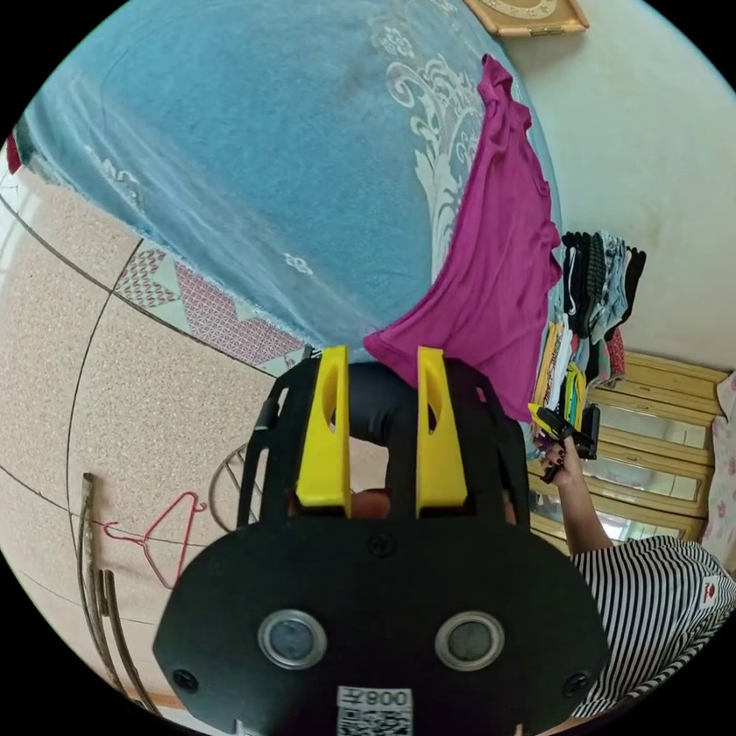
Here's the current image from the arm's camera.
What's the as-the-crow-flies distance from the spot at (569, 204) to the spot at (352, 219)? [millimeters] Approximately 1325 mm.
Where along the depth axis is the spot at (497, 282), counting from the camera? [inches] Close to 13.2 in.
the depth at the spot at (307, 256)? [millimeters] That's 170 mm.
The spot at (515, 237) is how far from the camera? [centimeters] Roughly 36.7 cm.
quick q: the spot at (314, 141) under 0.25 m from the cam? yes
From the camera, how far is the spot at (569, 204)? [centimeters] Looks like 76.4 cm.
